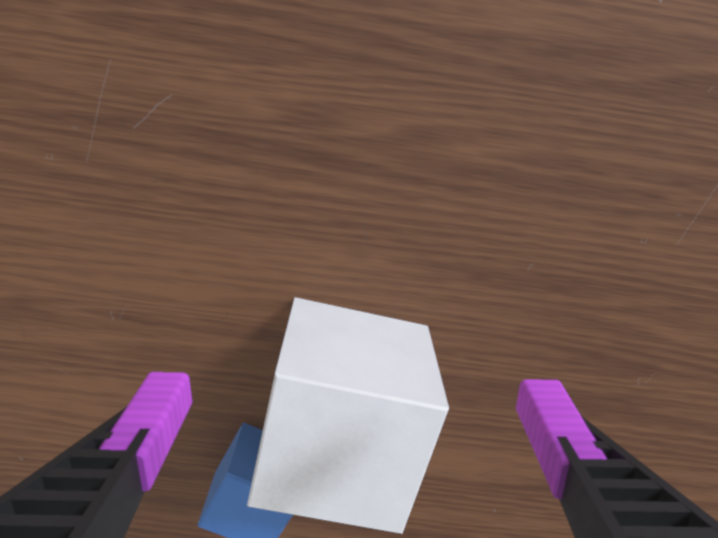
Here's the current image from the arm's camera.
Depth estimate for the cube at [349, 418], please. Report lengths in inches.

6.9 in

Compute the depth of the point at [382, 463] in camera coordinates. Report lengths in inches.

7.2 in

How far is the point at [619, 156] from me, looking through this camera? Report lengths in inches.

7.9 in

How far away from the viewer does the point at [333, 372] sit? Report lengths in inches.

7.0 in

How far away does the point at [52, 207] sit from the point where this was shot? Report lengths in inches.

8.2 in

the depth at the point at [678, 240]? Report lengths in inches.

8.4 in

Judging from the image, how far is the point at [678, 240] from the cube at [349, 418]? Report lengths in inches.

6.0 in

